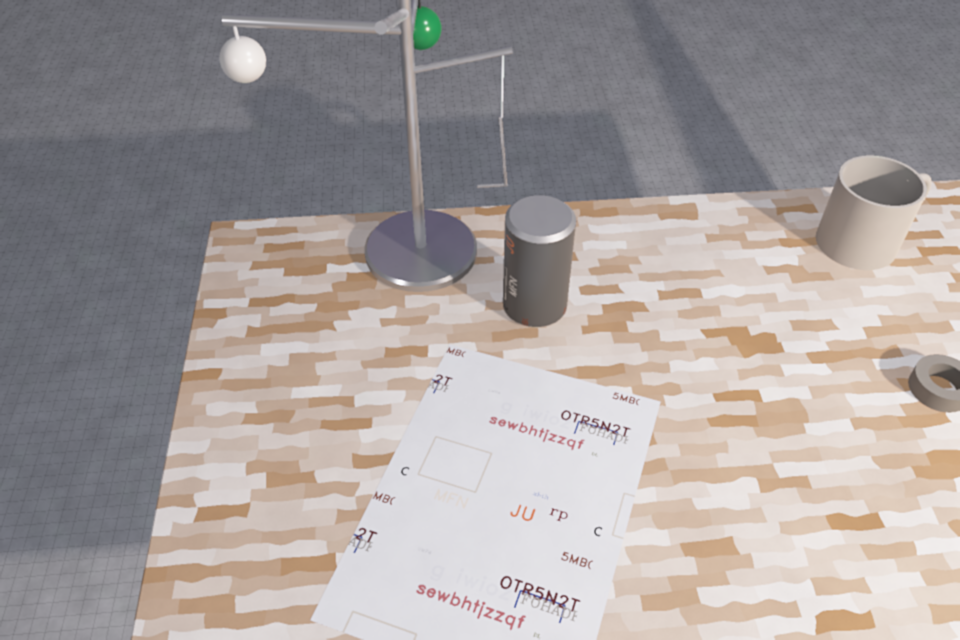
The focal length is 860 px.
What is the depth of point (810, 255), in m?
0.934
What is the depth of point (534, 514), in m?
0.721
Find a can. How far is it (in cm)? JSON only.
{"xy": [537, 260], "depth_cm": 79.0}
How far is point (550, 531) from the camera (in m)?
0.710
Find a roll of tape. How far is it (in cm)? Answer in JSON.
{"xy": [932, 390], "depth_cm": 78.5}
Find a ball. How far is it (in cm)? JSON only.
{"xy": [242, 59], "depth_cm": 74.9}
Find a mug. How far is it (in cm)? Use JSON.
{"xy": [864, 222], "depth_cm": 87.7}
